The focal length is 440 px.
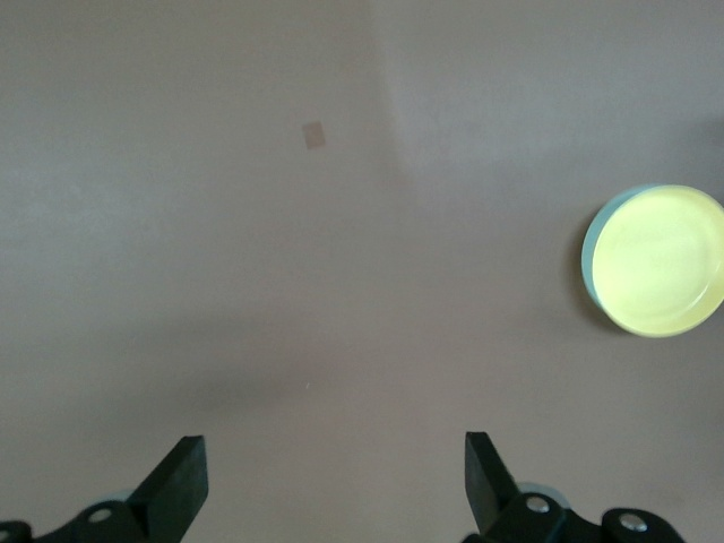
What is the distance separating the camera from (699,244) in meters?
0.564

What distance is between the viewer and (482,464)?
0.125 m

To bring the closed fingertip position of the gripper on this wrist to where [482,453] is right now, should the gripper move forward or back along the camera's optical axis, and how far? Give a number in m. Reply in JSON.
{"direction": "back", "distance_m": 0.033}

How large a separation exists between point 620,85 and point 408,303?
37.9 centimetres

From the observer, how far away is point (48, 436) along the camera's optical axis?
0.566m

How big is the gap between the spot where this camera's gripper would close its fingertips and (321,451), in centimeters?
45.7

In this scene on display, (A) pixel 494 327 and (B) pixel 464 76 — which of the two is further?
(A) pixel 494 327

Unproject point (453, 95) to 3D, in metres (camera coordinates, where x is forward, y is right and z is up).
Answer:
(0.534, 0.107, 0.221)

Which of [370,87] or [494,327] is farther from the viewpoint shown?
[494,327]

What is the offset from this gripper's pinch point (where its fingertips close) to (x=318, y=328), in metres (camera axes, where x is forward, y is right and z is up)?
(0.399, -0.050, -0.005)

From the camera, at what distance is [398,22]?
20.49 inches

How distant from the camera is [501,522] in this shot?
0.099m

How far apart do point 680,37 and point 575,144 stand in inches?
7.02

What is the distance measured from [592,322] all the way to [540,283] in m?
0.091

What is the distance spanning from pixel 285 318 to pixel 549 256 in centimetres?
34.8

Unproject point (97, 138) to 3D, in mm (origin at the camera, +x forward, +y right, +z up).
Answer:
(523, -322, 166)

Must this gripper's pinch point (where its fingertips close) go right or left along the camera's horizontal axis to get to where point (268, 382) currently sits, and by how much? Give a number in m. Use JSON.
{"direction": "left", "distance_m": 0.116}

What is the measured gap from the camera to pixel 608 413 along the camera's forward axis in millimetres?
596

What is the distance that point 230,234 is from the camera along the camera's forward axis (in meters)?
0.544

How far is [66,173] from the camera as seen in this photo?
0.526m

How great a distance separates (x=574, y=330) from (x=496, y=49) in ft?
1.219

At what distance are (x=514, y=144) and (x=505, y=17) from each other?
0.150 meters

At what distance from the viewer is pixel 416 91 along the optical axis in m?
0.531

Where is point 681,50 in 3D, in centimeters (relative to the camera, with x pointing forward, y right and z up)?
(53.9, 39.1, 28.0)
